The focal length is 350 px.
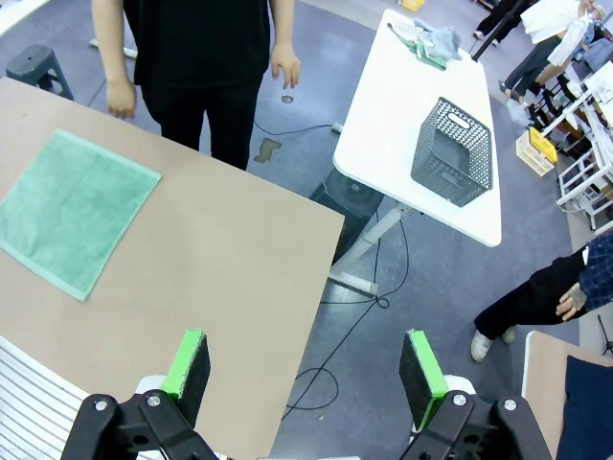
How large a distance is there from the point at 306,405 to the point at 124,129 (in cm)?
132.8

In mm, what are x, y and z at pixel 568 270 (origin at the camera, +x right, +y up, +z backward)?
(1083, -137, -1147)

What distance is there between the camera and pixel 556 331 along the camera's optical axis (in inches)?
82.72

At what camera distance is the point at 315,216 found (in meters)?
0.83

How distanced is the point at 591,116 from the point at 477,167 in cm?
283.1

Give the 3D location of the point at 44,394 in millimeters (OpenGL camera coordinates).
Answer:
(-528, -314, -497)

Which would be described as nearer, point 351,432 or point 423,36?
point 423,36

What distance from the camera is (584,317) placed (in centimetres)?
227.7

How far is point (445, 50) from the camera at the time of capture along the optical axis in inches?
51.92

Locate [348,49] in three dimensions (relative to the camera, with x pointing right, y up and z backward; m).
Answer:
(0.349, 1.622, -2.673)

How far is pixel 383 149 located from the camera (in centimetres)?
100.1

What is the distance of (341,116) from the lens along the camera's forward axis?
7.455 ft

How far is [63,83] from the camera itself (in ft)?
5.17

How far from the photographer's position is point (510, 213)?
2.45 m

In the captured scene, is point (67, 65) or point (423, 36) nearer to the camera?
point (423, 36)

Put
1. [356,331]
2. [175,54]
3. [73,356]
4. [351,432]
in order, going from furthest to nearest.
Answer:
[356,331] → [351,432] → [175,54] → [73,356]

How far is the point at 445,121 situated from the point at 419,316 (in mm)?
1102

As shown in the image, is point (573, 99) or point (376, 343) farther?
point (573, 99)

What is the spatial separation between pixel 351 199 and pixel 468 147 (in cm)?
53.8

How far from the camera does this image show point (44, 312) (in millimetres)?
545

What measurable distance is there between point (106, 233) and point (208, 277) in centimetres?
24.5

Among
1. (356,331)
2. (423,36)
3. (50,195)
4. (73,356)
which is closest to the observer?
(73,356)

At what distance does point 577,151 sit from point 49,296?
16.641ft
